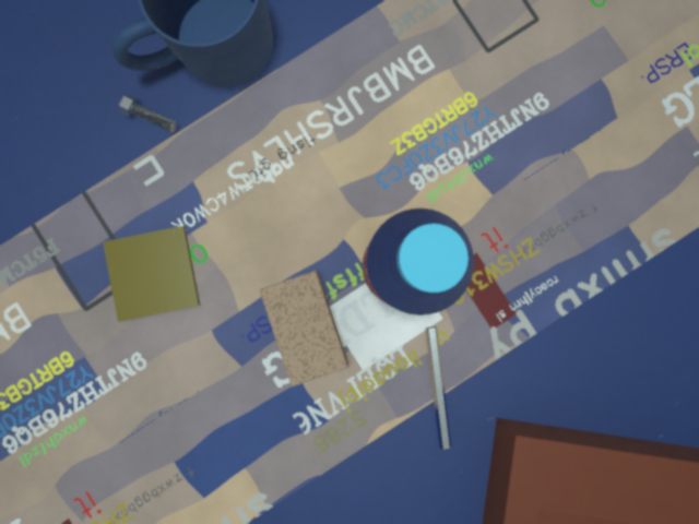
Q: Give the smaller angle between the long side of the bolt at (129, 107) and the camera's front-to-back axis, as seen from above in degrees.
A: 67
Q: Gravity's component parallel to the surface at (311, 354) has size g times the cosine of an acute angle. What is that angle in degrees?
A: 90
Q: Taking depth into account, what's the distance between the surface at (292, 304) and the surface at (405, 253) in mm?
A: 131
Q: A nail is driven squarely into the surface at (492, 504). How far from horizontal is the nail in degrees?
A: 0
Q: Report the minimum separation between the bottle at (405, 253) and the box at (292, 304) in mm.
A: 29
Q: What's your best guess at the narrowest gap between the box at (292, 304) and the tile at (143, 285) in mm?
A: 47
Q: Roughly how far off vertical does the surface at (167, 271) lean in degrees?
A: 90
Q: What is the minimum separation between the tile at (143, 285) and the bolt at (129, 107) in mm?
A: 66
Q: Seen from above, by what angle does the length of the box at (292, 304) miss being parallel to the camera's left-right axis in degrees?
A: 71
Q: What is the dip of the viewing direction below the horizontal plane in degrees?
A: 88
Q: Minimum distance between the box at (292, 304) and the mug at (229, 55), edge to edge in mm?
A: 142
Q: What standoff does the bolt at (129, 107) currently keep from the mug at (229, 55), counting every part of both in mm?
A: 21
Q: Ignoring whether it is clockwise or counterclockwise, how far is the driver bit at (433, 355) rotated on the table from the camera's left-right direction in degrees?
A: 83
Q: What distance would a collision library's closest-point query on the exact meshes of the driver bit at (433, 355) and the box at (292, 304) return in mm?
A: 56
